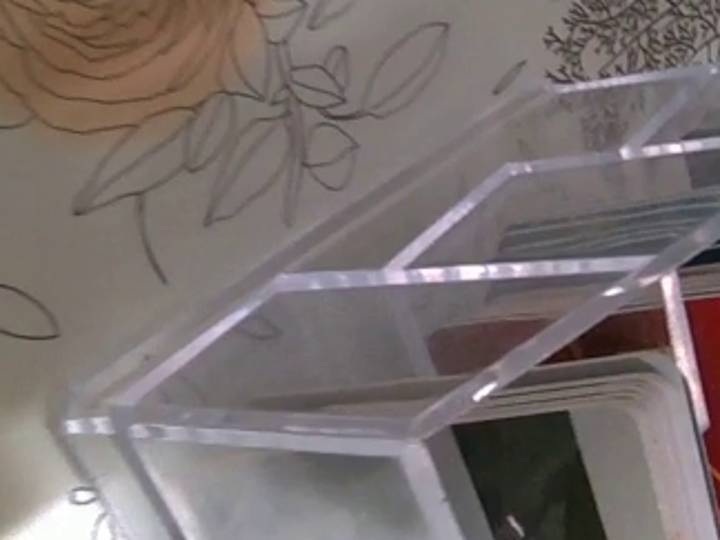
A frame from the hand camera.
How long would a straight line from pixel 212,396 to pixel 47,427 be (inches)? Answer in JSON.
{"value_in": 0.8}
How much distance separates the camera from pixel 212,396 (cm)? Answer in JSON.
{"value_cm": 10.6}
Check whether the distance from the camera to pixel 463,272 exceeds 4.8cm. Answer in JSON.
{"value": true}
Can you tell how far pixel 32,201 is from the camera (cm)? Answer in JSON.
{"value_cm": 9.9}
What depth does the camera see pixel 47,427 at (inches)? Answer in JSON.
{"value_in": 4.1}
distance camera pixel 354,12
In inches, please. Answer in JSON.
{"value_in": 4.9}
